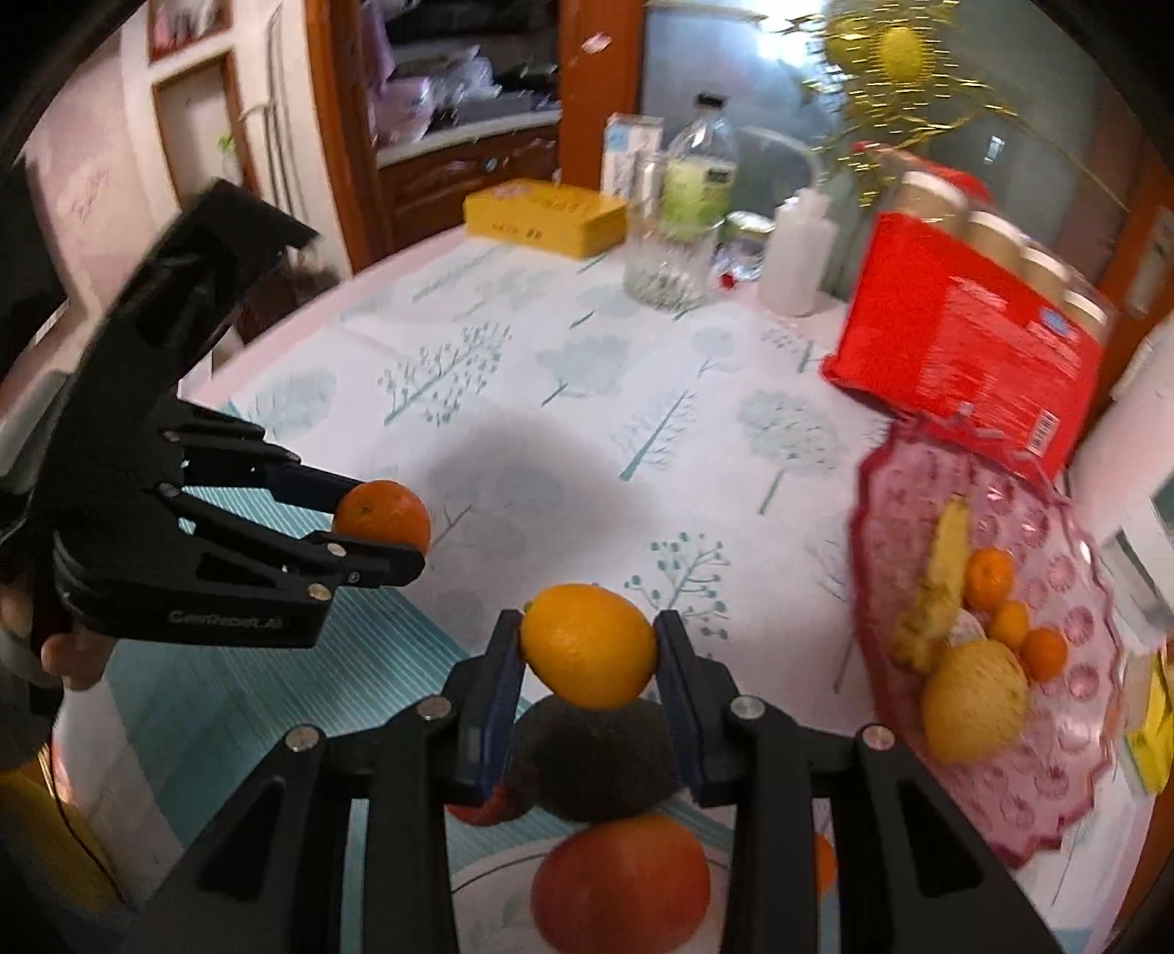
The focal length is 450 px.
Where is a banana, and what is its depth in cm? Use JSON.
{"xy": [923, 627], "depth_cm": 14.6}
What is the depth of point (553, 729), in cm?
14.3
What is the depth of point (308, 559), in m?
0.12
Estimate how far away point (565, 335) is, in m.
0.34
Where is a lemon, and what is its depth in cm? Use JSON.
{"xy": [588, 643], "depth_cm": 9.9}
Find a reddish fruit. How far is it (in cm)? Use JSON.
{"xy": [625, 886], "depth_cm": 10.4}
